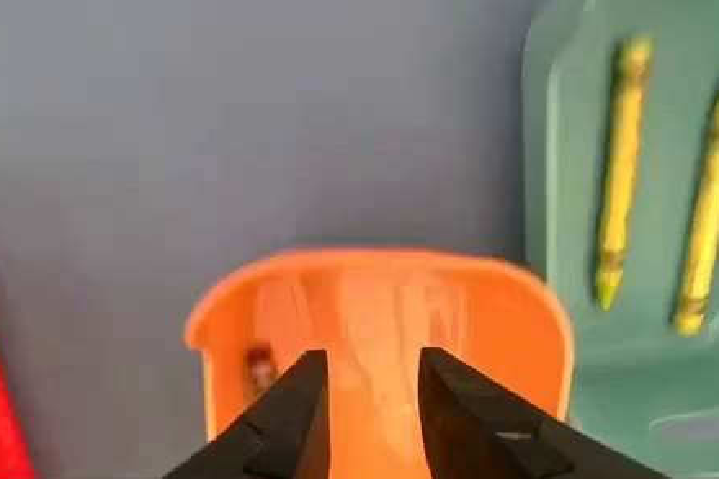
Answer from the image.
Q: From the wrist camera's view, if the gripper slides left, is it moving toward or away from the yellow crayon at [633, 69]?
A: away from
Q: For the yellow crayon to be kept by the crop, which half of the frame should be trimmed off, left or right?
A: left
